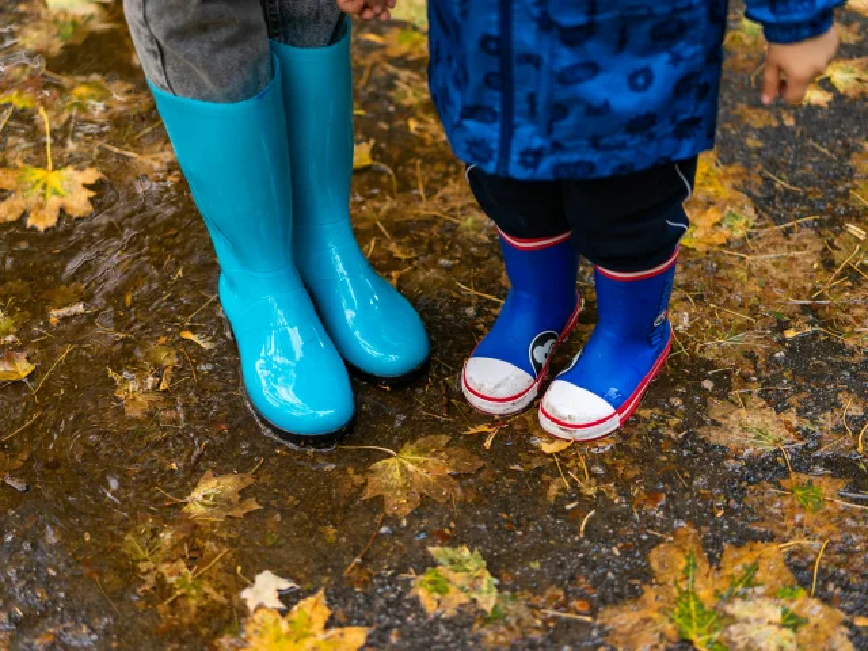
The estimated depth of the boot shaft at pixel 238,174 from the camera is 4.2 ft.
The range from the camera to the blue rubber boot at pixel 262,259 is 4.5 ft.
From the camera, the white rubber toe cap at pixel 577,412 is more distant than the jacket cuff at pixel 799,29 by 0.9 ft.
As for the spot at pixel 791,8 and the spot at pixel 809,434, the farther away is the spot at pixel 809,434.
The photo places the black trousers at pixel 597,212 at a depth of 4.1 ft.
The camera depth at the spot at pixel 385,297 is 4.8 ft.
The distance between the lens and the spot at pixel 257,159 is 4.2 ft.
A string stretched from the jacket cuff at pixel 799,29 to the black trousers at pixel 597,212 would measure 0.8 ft.
